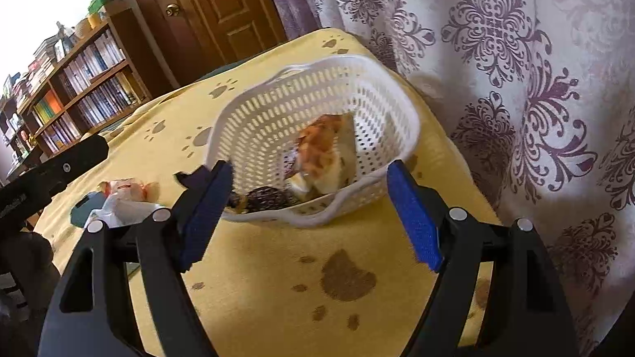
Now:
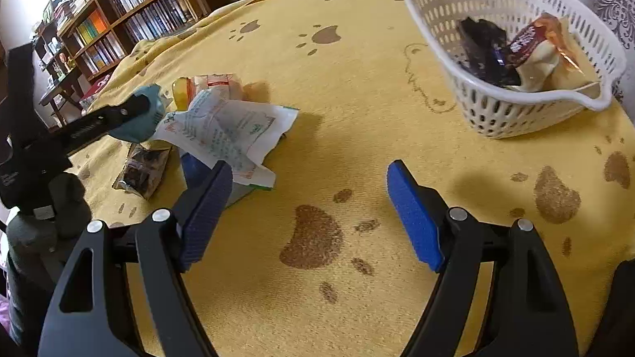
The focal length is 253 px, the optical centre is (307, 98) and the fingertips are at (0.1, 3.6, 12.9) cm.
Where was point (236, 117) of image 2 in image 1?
[129, 214]
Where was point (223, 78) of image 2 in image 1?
[127, 182]
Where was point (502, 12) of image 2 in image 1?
[332, 99]
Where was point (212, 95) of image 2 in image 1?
[114, 199]
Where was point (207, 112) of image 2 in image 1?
[111, 211]
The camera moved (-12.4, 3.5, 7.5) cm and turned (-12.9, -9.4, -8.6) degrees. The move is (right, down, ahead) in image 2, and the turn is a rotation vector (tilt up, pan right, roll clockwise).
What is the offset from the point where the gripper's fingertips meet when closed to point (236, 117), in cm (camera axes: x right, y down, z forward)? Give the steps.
Match in image 1: (129, 214)
Lens distortion: too large to triangulate
Depth by eye ≈ 19.0 cm
Right of the camera ≈ -5.5 cm
Down from the camera ≈ 1.5 cm
Offset = (right, down, depth) - fingertips = (-5.5, 1.5, 19.0) - (0.1, 3.6, 12.9) = (-5.6, -2.1, 6.1) cm
Between the fingers? no
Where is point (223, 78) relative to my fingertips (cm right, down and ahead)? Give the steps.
Match in image 1: (127, 182)
Lens distortion: too large to triangulate
Depth by eye ≈ 24.7 cm
Right of the camera ≈ -8.6 cm
Down from the camera ≈ -2.0 cm
Offset = (right, down, depth) - fingertips = (-8.6, -2.0, 24.7) - (0.1, 3.6, 12.9) = (-8.7, -5.6, 11.8) cm
Between the fingers? no
